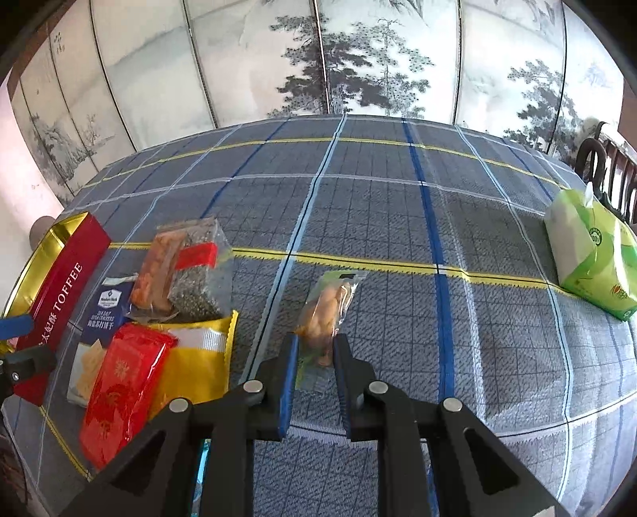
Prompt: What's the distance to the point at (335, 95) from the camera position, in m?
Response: Its depth is about 0.682m.

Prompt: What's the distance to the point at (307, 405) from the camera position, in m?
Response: Its depth is about 0.111m.

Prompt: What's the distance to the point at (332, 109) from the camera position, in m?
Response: Its depth is about 0.729m.

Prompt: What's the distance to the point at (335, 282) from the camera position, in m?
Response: Its depth is about 0.136m.

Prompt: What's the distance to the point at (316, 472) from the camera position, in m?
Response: Its depth is about 0.089m.

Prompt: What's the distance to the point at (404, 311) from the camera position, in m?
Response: Its depth is about 0.137m.

